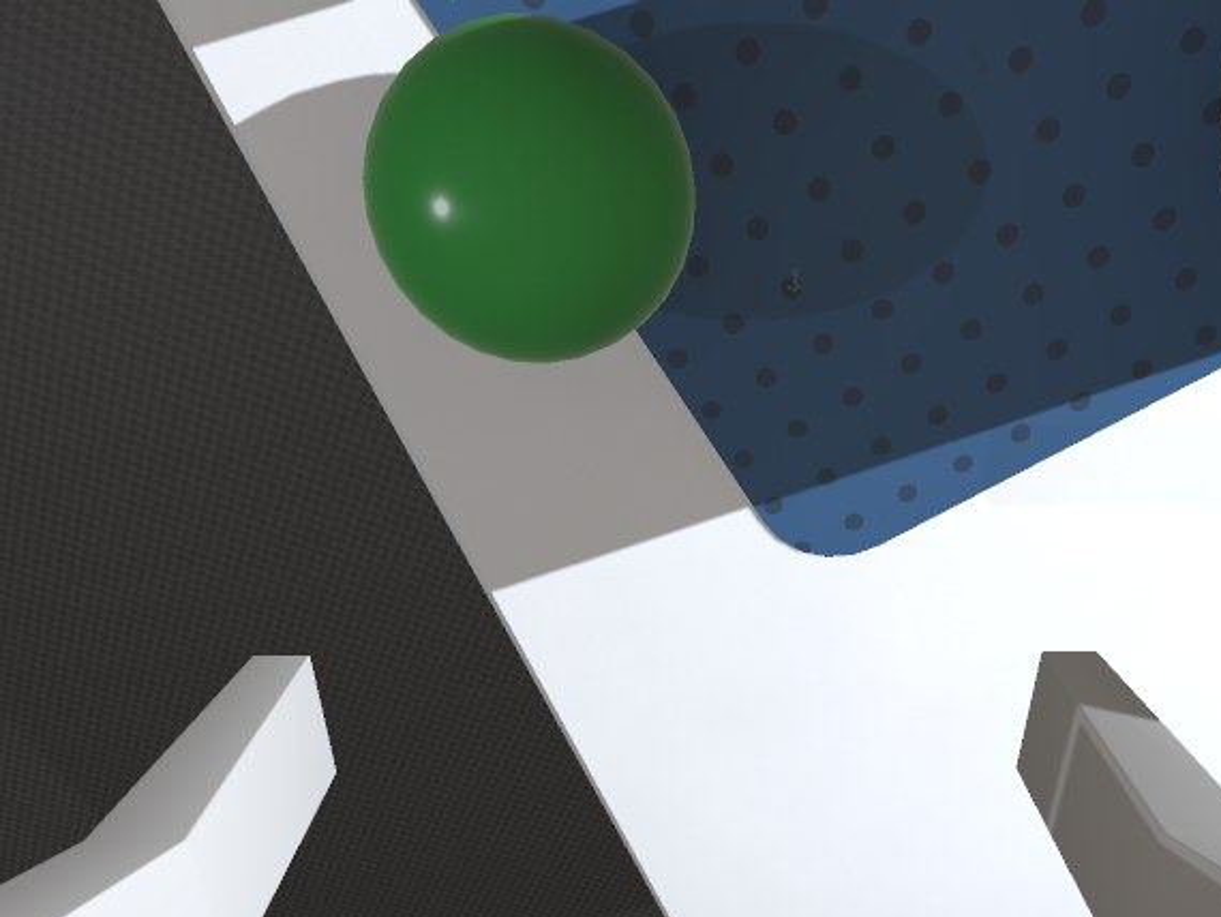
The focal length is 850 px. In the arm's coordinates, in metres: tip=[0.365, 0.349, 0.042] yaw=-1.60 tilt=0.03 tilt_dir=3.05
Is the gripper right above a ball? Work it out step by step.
Ball: pixel (530, 189)
Going straight down, the gripper lands at: (677, 451)
Error right in the image ≈ -0.014 m
Error up in the image ≈ 0.046 m
Image right, in the arm's axes = (cos(yaw), sin(yaw)) = (cos(-1.60), sin(-1.60)) = (-0.029, -1.000)
Image up, in the arm's axes = (-sin(yaw), cos(yaw)) = (1.000, -0.029)
Move = error right × image right + error up × image up = -0.014 × (-0.029, -1.000) + 0.046 × (1.000, -0.029) = (0.046, 0.013) m
Target = tip + move = (0.365, 0.349) + (0.046, 0.013) = (0.411, 0.362) m
Length of the move = √(0.046² + 0.013²) = 0.048 m
Lined up (within 0.02 m)? 0.048 ≥ 0.02, so no
